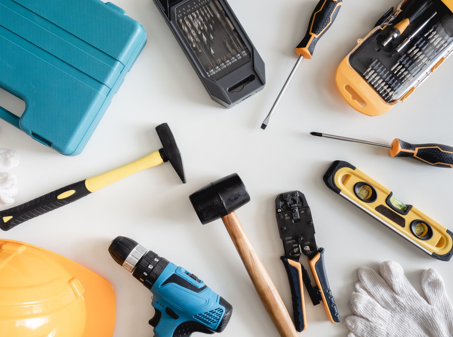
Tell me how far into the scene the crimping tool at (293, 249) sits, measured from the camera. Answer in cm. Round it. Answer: 47 centimetres
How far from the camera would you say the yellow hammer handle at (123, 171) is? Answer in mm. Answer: 448 millimetres
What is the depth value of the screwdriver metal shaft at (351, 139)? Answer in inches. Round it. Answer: 18 inches
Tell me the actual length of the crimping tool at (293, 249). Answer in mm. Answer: 200 millimetres
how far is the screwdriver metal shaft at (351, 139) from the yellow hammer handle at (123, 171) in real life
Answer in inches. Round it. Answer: 13 inches
